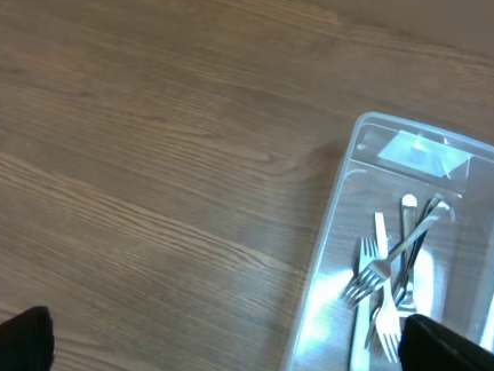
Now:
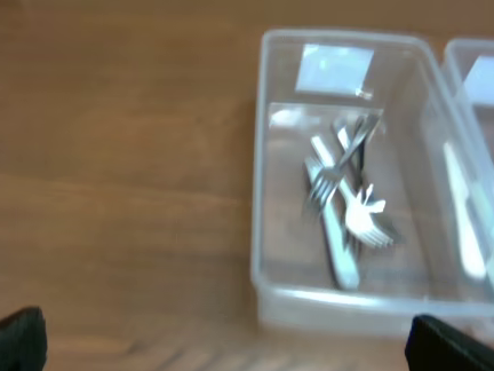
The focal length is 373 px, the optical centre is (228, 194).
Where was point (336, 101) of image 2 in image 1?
[415, 174]
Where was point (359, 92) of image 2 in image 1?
[443, 175]
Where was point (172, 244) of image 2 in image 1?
[221, 296]
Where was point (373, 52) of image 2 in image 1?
[471, 155]
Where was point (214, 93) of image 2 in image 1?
[294, 126]
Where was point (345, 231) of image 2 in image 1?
[372, 328]
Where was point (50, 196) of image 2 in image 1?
[125, 218]
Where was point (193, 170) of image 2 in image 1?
[255, 220]
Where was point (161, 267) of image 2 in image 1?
[209, 316]
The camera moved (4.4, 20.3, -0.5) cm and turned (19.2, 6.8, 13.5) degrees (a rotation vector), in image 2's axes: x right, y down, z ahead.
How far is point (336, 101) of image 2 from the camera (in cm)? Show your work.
In image 1: (415, 174)
Lens distortion: small
Corrected for the turn = (415, 174) rotated by (-19.2, -6.8, -13.5) degrees = (371, 261)
Disparity in y = 261 − 101 = 160 px
Pixels from centre = 261 − 194 = 67 px
Depth = (focal length × move down − pixels from centre × move ahead) ÷ disparity = (373 × 20.3 − 67 × (-0.5)) ÷ 160 = (7571.9 − (-33.5)) ÷ 160 = 7605.4 ÷ 160 = 47.5 cm
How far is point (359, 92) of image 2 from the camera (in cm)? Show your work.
In image 1: (443, 175)
Lens distortion: small
Corrected for the turn = (443, 175) rotated by (-19.2, -6.8, -13.5) degrees = (395, 255)
Disparity in y = 255 − 92 = 163 px
Pixels from centre = 255 − 194 = 61 px
Depth = (focal length × move down − pixels from centre × move ahead) ÷ disparity = (373 × 20.3 − 61 × (-0.5)) ÷ 163 = (7571.9 − (-30.5)) ÷ 163 = 7602.4 ÷ 163 = 46.6 cm
